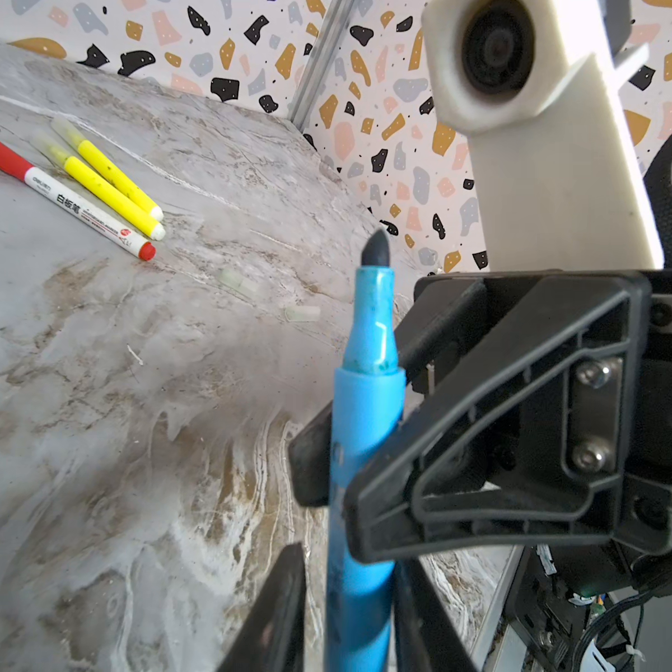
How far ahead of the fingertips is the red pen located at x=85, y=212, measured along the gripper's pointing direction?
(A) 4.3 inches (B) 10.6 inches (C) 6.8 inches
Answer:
(B) 10.6 inches
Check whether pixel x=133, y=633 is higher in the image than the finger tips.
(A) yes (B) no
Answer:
(B) no
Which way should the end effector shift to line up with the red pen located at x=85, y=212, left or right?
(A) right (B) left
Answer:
(B) left
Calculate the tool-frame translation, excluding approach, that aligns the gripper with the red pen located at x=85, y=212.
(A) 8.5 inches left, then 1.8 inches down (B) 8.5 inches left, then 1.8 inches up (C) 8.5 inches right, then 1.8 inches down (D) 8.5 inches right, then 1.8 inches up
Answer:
(B) 8.5 inches left, then 1.8 inches up
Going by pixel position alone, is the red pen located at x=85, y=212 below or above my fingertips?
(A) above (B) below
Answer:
(A) above
